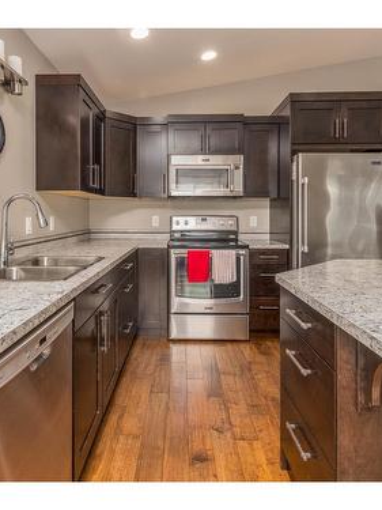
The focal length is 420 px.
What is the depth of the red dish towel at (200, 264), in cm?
366.4
